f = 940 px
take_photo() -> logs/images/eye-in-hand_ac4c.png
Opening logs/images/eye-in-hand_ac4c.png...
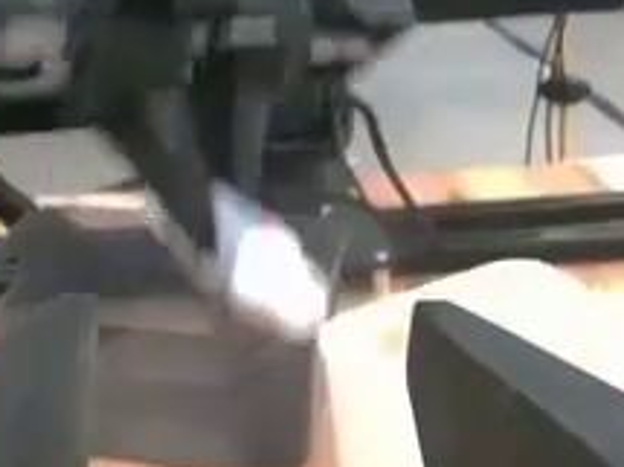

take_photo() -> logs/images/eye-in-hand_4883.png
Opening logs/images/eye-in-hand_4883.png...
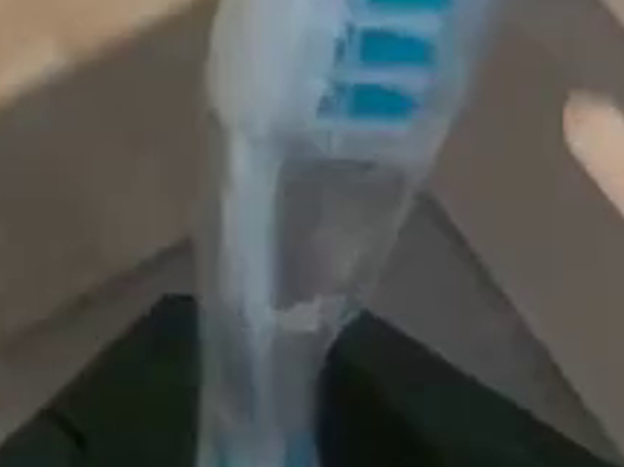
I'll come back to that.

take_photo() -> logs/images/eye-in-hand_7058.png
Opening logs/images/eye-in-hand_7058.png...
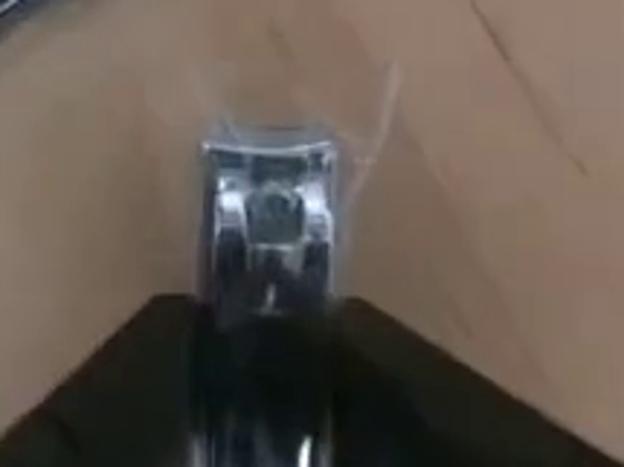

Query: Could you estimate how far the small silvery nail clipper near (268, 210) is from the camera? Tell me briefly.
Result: It's about 10 centimeters away.
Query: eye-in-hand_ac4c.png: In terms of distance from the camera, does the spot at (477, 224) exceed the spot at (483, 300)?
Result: yes
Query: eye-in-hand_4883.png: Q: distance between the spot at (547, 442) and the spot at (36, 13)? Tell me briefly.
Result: Looks like 20 centimeters.
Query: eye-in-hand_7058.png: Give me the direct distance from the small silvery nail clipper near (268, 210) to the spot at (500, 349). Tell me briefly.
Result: I'd say 3 centimeters.
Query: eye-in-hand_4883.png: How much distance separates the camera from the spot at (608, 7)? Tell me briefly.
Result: Approximately 25 centimeters.
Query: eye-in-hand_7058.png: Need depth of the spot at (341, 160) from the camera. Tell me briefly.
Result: The camera is 10 centimeters from the spot at (341, 160).
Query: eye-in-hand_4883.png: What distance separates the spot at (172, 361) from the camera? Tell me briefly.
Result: I'd estimate 8 centimeters.
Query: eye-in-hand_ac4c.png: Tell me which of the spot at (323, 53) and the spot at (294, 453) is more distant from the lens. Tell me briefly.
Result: I'd go with the spot at (294, 453).
